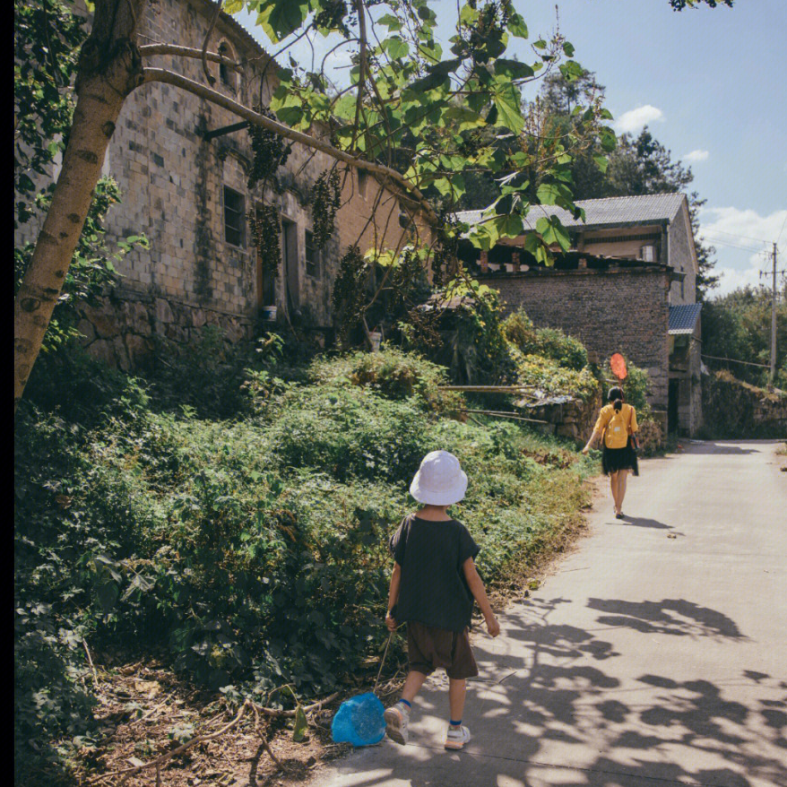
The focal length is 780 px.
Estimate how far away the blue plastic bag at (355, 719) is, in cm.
412.5
